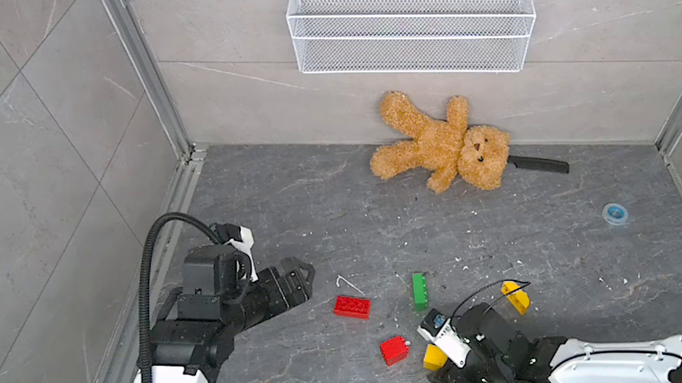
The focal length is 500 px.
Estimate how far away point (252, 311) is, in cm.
65.9
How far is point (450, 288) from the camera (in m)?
0.989
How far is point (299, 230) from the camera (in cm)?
108.1
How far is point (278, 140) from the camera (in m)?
1.260
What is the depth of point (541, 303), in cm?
97.4
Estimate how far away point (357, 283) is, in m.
0.994
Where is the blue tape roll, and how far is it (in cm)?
(615, 214), 110.3 cm
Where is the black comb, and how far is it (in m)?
(543, 164), 1.196 m
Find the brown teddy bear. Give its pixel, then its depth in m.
(449, 148), 1.134 m
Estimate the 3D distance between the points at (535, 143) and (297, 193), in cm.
59.6
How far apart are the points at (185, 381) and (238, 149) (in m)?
0.806
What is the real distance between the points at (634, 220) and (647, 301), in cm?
19.7
